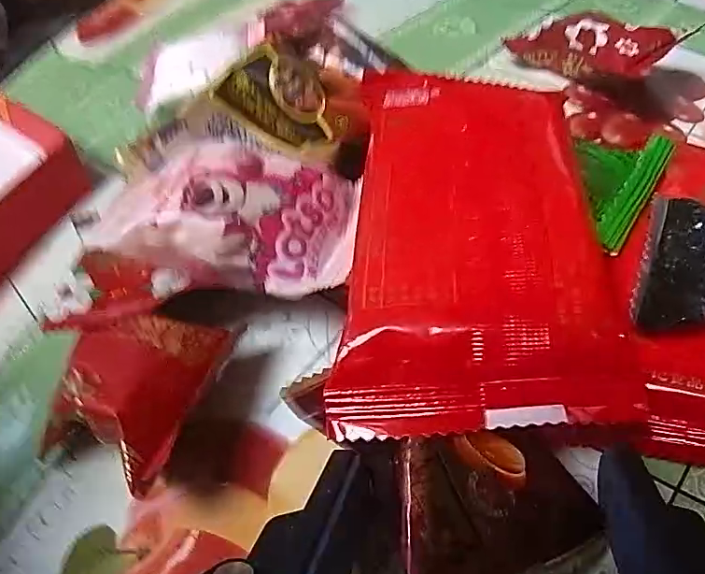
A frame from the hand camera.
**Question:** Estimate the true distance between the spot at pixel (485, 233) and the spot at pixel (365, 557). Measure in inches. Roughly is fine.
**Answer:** roughly 3 in

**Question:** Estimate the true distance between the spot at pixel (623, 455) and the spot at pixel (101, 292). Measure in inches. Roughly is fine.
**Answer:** roughly 5 in

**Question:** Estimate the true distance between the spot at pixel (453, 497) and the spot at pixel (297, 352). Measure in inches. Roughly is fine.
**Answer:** roughly 3 in

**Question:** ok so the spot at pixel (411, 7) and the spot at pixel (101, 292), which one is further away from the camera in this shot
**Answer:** the spot at pixel (411, 7)

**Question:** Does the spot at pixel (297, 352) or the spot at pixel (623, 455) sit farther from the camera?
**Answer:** the spot at pixel (297, 352)

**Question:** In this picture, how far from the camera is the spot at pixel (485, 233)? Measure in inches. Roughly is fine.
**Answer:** roughly 5 in

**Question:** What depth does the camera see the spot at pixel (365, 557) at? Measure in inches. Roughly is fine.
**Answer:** roughly 5 in

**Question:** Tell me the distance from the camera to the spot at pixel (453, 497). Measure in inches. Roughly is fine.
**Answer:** roughly 4 in

